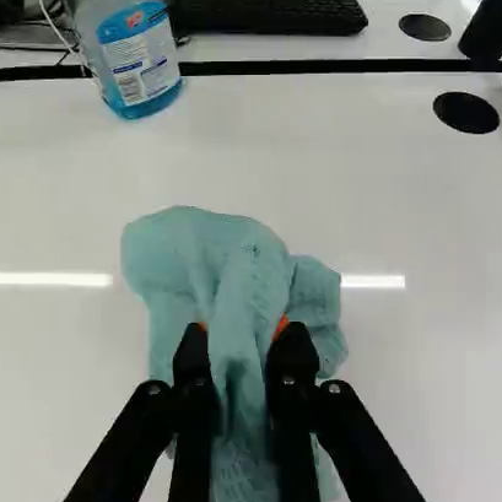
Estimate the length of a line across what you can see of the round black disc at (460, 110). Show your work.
Actual size ≈ 9.0 cm
Endpoints: (434, 102), (499, 123)
Size in pixels = √((499 - 434)² + (123 - 102)²) = 68 px
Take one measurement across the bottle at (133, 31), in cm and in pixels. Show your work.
Actual size ≈ 10.3 cm
Endpoints: (82, 43), (169, 23)
Size in pixels = √((169 - 82)² + (43 - 23)²) = 89 px
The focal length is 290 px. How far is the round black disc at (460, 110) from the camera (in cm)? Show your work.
Depth = focal length × actual size / size in pixels = 290 × 9.0 / 68 = 38.4 cm
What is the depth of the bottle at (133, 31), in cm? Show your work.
Depth = focal length × actual size / size in pixels = 290 × 10.3 / 89 = 33.6 cm
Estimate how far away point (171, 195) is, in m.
0.342
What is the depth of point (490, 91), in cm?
42.5
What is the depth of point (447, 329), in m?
0.268
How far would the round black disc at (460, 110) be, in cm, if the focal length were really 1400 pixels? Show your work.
Depth = focal length × actual size / size in pixels = 1400 × 9.0 / 68 = 185.3 cm
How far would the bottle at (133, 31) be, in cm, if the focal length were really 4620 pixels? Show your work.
Depth = focal length × actual size / size in pixels = 4620 × 10.3 / 89 = 534.7 cm
